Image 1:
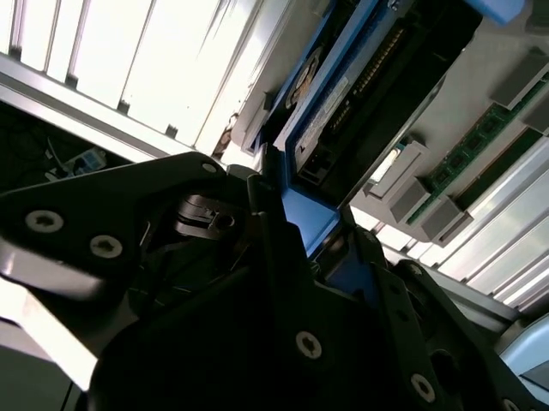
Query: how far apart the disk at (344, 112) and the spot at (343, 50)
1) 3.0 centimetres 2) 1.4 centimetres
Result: 1
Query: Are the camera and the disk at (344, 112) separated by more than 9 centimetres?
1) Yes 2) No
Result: 1
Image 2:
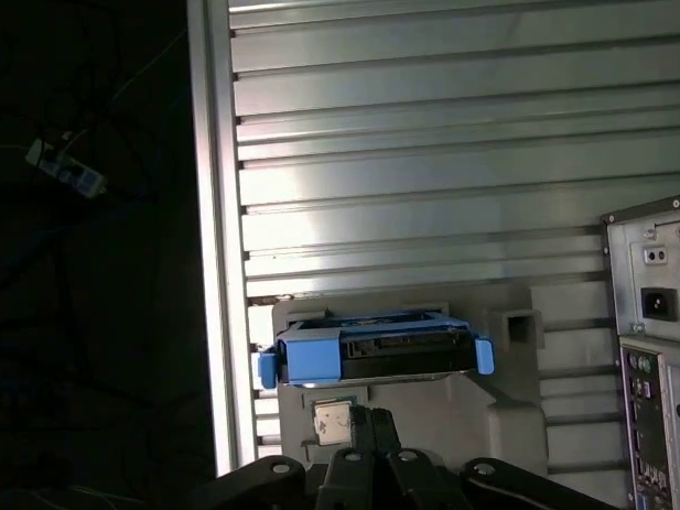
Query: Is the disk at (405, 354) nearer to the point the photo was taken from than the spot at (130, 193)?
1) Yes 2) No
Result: 1
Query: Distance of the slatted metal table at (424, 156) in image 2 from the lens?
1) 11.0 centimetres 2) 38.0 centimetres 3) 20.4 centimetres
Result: 2
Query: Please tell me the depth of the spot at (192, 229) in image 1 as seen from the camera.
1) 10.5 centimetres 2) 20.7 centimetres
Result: 1
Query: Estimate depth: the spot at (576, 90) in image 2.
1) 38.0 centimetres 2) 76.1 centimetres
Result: 1
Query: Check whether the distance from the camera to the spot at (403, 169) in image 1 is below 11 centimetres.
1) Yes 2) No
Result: 2
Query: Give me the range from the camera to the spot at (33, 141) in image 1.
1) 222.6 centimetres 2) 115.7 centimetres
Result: 2
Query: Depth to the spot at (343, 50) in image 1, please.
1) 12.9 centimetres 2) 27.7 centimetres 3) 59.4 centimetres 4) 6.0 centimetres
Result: 1
